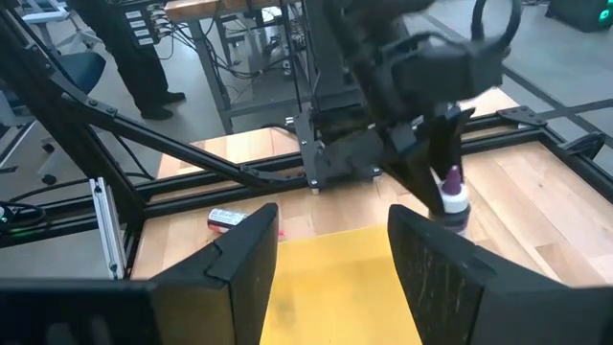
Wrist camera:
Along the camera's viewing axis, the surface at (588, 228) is 0.43 meters out.
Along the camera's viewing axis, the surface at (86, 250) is 0.52 meters out.
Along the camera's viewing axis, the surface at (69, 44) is 3.32 meters out.
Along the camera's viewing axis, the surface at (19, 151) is 2.32 meters out.
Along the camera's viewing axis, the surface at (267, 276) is 0.09 meters out.
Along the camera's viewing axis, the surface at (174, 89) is 2.62 meters out.
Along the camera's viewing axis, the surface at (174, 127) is 2.21 meters out.
